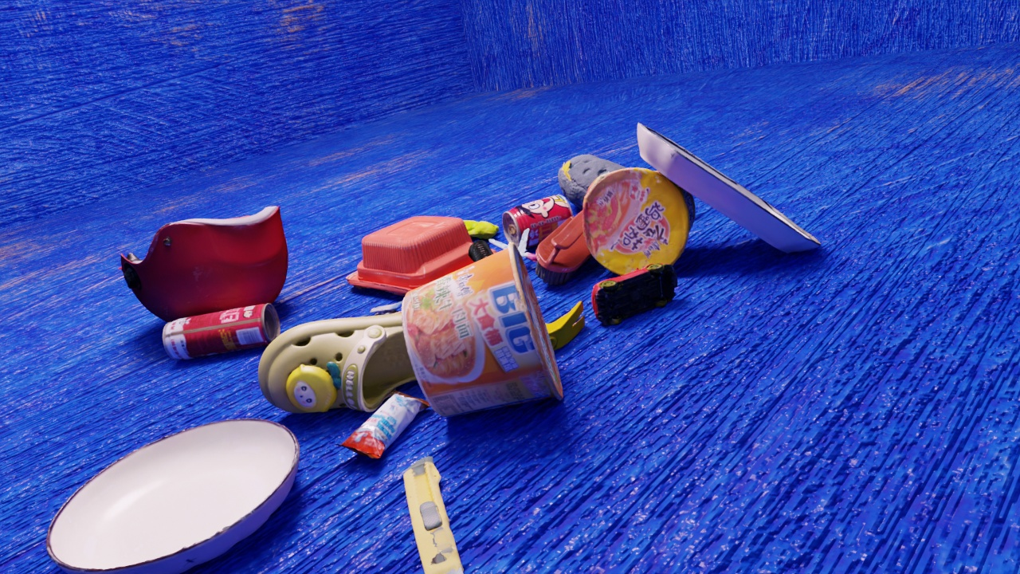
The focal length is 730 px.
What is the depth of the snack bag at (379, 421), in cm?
66.5
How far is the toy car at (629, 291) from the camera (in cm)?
81.7
